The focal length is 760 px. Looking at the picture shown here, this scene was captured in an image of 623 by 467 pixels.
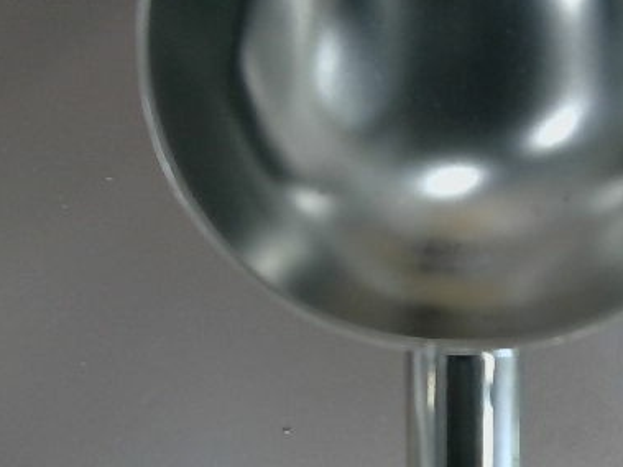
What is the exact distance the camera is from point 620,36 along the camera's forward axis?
12.5 cm

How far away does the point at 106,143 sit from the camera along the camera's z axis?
0.329m

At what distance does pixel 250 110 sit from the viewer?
0.131 m

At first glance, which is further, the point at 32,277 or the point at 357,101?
the point at 32,277

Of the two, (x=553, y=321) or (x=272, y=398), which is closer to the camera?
(x=553, y=321)

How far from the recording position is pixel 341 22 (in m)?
0.124

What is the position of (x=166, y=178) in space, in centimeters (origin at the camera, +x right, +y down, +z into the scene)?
(-6.2, -2.4, 33.8)

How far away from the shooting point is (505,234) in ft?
0.399

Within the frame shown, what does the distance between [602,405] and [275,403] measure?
7.07 inches

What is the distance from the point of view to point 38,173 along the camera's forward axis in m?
0.337

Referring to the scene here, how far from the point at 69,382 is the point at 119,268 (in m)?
0.078

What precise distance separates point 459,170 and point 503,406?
38 millimetres

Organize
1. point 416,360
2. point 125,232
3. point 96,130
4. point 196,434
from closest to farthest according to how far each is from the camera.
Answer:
1. point 416,360
2. point 96,130
3. point 125,232
4. point 196,434

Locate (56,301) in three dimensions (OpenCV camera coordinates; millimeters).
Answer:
(-120, 33, 373)

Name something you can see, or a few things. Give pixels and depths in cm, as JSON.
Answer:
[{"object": "scoop", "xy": [470, 92], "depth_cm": 12.1}]

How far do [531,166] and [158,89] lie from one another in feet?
0.223

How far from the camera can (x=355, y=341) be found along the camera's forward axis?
38.3 cm

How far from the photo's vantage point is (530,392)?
15.75 inches
